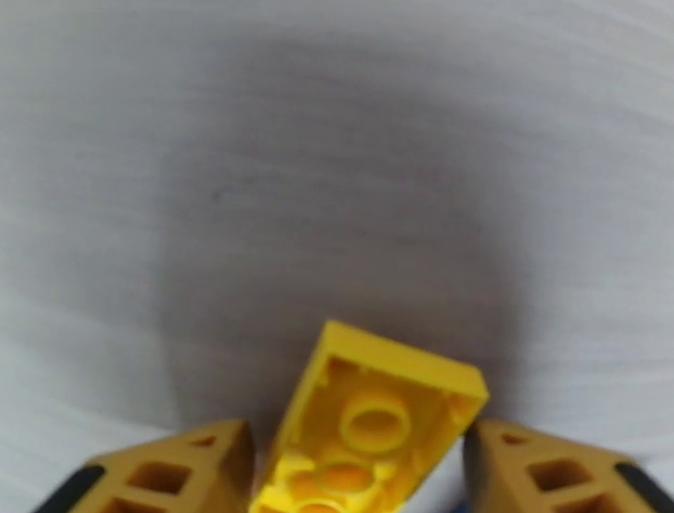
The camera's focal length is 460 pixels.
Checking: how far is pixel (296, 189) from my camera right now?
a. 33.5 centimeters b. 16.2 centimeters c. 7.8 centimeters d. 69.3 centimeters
c. 7.8 centimeters

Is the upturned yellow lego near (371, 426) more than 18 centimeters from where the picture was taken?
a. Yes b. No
b. No

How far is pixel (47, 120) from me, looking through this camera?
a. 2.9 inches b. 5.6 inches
a. 2.9 inches

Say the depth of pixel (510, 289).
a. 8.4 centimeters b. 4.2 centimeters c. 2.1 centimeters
a. 8.4 centimeters

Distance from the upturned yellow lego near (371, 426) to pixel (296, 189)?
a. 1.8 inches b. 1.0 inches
a. 1.8 inches

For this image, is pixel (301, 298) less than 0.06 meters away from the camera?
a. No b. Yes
a. No

